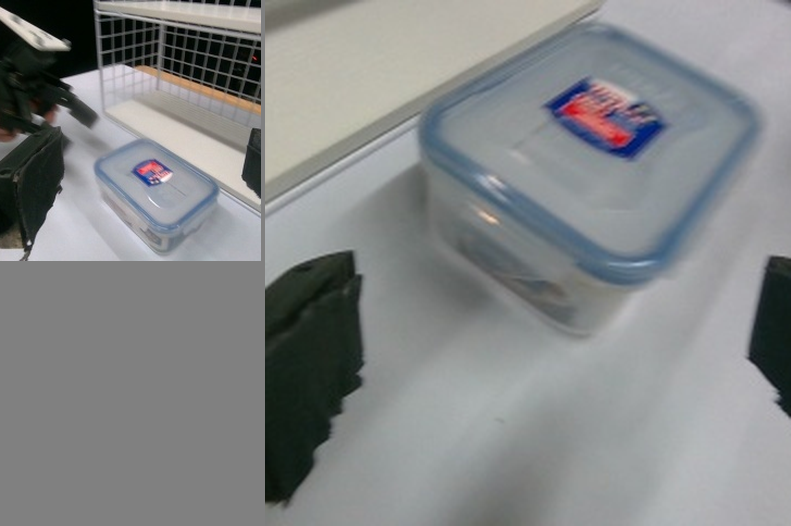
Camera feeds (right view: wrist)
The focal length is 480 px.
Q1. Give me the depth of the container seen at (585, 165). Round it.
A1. Approximately 15 centimeters.

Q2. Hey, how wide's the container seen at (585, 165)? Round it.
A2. Around 9 centimeters across.

